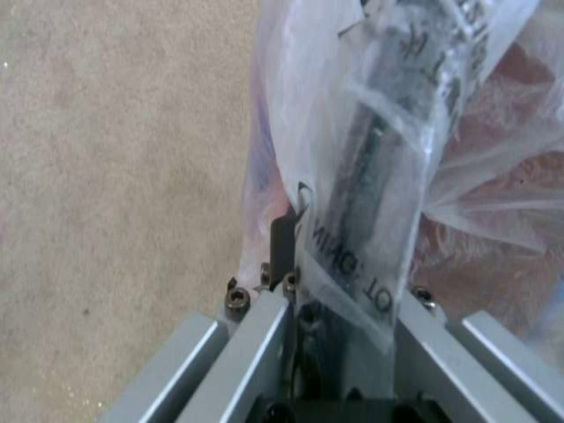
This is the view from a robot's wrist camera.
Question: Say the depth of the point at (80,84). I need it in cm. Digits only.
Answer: 46

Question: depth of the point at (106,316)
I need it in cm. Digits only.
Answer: 45

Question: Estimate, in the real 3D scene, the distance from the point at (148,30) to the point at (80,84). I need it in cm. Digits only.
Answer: 13

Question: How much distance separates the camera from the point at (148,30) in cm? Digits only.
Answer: 46

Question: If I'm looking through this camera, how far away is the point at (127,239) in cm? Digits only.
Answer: 46

